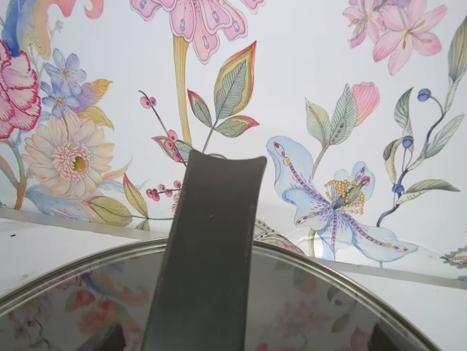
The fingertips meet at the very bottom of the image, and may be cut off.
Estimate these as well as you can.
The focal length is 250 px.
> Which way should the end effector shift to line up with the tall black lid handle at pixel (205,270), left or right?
left
